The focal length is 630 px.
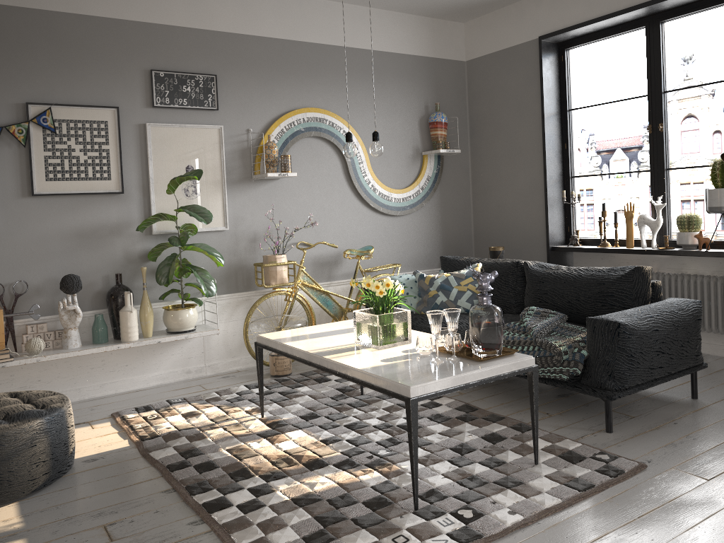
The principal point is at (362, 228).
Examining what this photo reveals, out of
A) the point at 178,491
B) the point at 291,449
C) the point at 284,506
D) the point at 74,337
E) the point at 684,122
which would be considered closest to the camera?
the point at 284,506

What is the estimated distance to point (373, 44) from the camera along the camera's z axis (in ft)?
18.4

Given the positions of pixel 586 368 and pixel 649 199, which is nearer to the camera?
pixel 586 368

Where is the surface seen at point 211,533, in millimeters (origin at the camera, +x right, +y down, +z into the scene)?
(-575, 1160, 2382)

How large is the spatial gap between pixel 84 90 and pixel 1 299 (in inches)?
58.2

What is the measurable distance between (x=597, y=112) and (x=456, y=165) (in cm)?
3759

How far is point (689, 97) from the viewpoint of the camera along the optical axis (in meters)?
35.3

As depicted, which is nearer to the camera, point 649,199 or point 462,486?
point 462,486

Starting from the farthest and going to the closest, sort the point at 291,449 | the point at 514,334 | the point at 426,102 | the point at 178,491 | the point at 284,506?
the point at 426,102 → the point at 514,334 → the point at 291,449 → the point at 178,491 → the point at 284,506

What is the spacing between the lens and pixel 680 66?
3563cm

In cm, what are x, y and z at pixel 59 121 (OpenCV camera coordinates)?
(-202, -71, 417)

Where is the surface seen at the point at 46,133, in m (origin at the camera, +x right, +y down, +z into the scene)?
(-2.08, -0.63, 4.13)

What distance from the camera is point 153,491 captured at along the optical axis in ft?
9.11

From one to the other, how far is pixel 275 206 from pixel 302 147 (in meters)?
0.56

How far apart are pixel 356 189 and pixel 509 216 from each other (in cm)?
150

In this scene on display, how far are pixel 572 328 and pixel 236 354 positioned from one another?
102 inches

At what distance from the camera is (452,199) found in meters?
6.14

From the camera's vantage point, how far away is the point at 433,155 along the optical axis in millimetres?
5956

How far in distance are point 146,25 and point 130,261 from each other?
67.3 inches

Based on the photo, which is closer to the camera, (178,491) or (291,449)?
(178,491)

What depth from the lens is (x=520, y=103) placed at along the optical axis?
5689mm

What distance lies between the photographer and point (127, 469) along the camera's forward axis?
3.03 m

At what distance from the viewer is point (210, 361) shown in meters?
4.77
